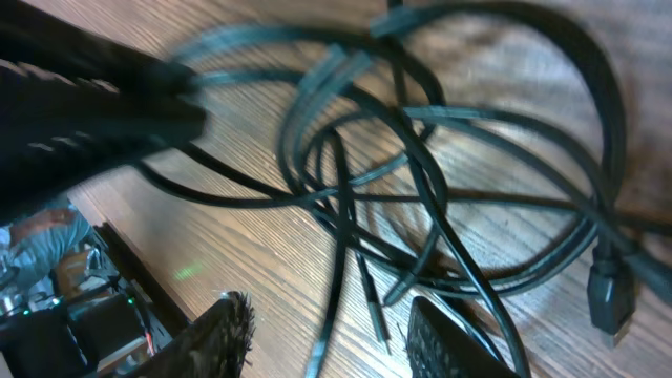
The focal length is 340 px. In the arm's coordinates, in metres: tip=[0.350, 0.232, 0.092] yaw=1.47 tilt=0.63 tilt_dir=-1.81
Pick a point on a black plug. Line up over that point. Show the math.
Black plug: pixel (612, 278)
Where the gripper would land: (444, 208)
Gap right in the picture ≈ 0.067 m
Gap up in the picture ≈ -0.008 m
Picture right, in the arm's axes = (cos(yaw), sin(yaw)) = (cos(1.47), sin(1.47)) = (0.101, 0.995)
Picture up, in the arm's axes = (-sin(yaw), cos(yaw)) = (-0.995, 0.101)
Move = gap right × picture right + gap up × picture up = 0.067 × (0.101, 0.995) + (-0.008) × (-0.995, 0.101) = (0.015, 0.066) m
Goal = tip + move = (0.350, 0.232) + (0.015, 0.066) = (0.365, 0.298) m
Distance to move = √(0.015² + 0.066²) = 0.068 m
Already lined up (within 0.02 m)? 0.068 ≥ 0.02, so no
